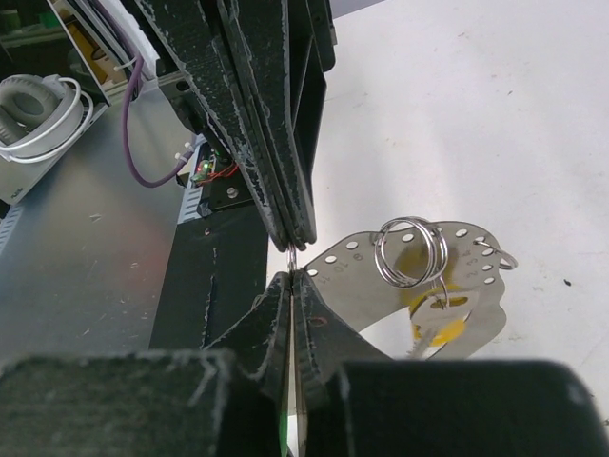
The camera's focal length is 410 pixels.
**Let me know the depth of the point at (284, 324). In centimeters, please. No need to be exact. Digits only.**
10

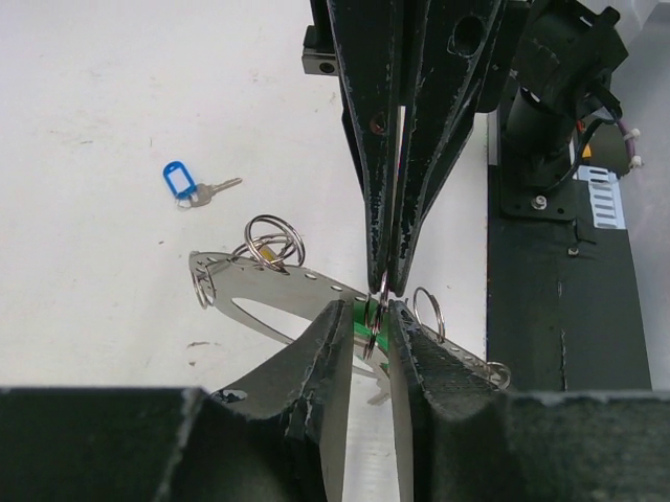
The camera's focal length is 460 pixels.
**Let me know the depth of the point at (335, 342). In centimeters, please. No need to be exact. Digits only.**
11

